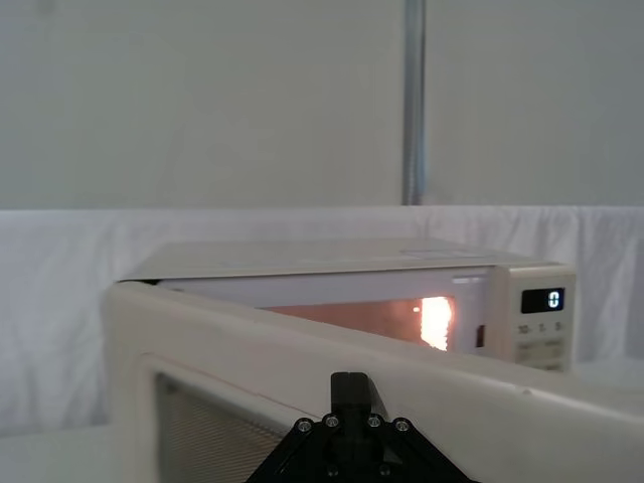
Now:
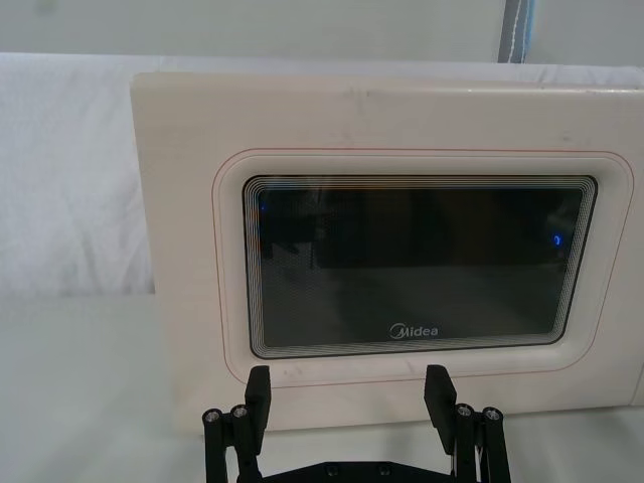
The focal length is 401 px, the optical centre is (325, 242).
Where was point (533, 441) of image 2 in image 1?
out of view
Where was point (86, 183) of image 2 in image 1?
[36, 322]
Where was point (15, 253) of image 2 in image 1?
out of view
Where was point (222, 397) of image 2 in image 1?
out of view
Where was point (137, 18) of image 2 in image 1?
[94, 167]
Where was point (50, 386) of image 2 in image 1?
out of view
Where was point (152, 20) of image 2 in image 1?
[107, 168]
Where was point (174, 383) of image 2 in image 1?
out of view
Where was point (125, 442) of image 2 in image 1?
out of view
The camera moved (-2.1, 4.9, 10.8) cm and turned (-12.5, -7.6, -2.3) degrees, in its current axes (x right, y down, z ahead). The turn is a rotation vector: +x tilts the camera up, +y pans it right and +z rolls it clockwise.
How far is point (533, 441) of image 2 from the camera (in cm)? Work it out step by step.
Match in image 1: out of view, so can't triangulate
Depth by eye ≈ 29.3 cm
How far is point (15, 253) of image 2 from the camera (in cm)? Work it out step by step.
Match in image 1: out of view, so can't triangulate
Depth by eye ≈ 56.9 cm
